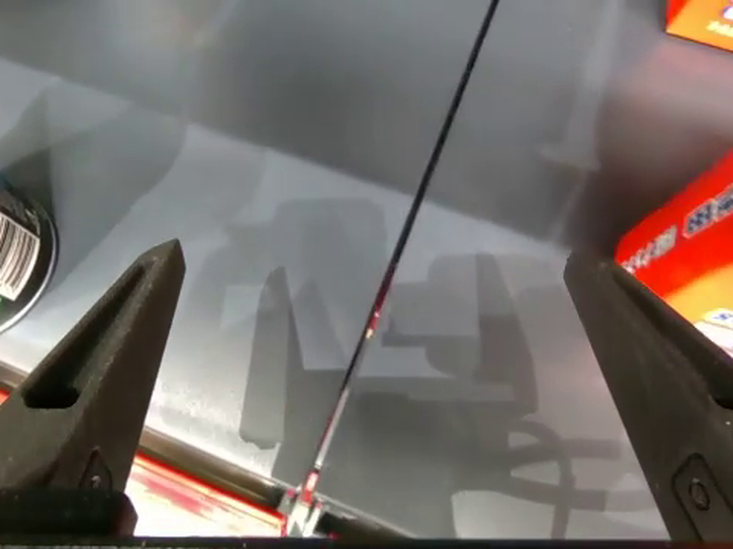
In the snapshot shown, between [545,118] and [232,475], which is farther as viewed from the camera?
[545,118]

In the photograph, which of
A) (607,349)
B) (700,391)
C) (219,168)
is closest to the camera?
(700,391)

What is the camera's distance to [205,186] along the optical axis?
8.65 inches

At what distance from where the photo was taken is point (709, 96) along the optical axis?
248 millimetres

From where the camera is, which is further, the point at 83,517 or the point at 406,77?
the point at 406,77

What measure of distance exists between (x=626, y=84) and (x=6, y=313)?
294 mm

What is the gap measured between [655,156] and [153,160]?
0.231 metres

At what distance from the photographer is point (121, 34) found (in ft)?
0.834

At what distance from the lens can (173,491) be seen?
0.582 feet

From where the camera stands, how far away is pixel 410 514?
174mm

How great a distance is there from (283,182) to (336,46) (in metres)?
0.085

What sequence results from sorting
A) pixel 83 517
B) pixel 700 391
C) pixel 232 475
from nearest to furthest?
1. pixel 83 517
2. pixel 700 391
3. pixel 232 475

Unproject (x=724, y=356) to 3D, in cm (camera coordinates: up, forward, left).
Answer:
(-1.4, 8.7, -6.0)

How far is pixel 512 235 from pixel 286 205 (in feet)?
0.322

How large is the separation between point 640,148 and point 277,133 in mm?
169

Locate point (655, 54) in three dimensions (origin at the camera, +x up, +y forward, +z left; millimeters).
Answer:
(111, 257, -145)

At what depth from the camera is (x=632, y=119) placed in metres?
0.242

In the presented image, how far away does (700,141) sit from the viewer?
238 mm

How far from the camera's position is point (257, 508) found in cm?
17.7

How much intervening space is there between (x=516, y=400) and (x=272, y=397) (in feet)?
0.299

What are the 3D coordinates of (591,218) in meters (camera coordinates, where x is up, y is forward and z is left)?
(0.024, 0.221, -0.097)

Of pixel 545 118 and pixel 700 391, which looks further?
pixel 545 118

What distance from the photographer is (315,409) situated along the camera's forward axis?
7.28 inches
